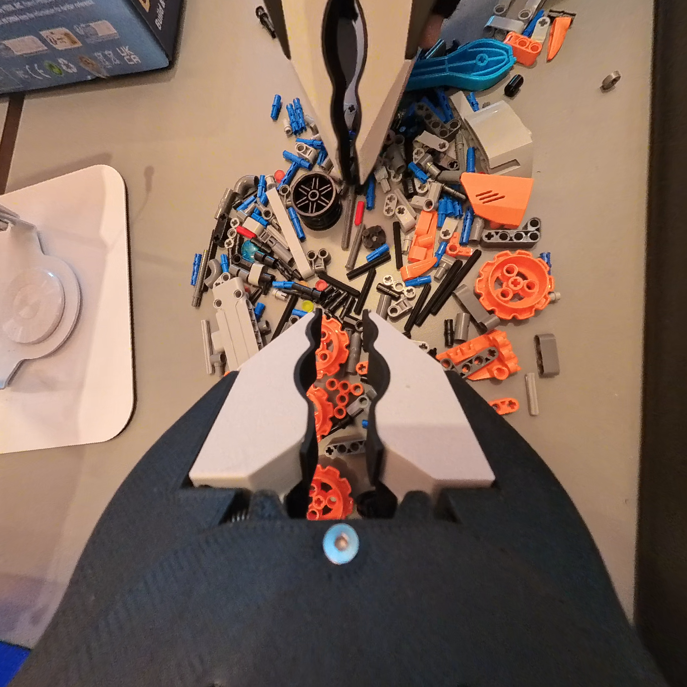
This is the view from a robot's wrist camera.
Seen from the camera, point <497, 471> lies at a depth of 6.5 cm.
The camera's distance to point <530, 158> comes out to 16.5 cm.
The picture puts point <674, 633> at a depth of 13.1 cm.
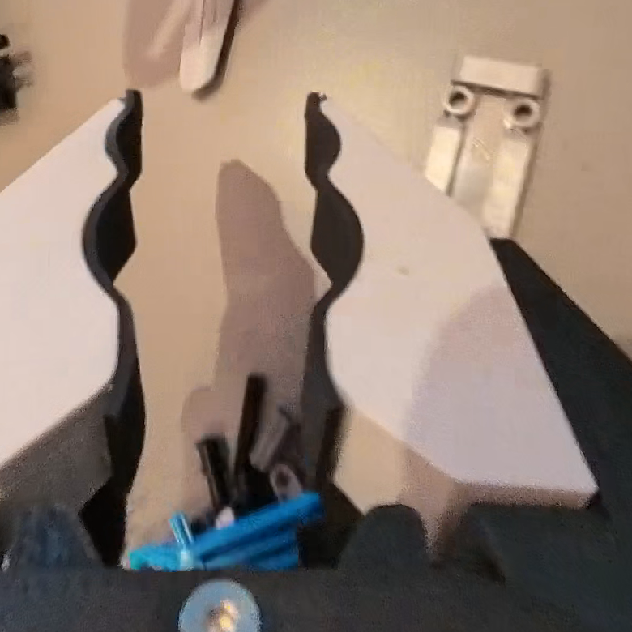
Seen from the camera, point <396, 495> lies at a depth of 7.4 cm.
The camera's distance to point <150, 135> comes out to 19.3 cm.
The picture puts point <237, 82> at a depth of 18.7 cm.
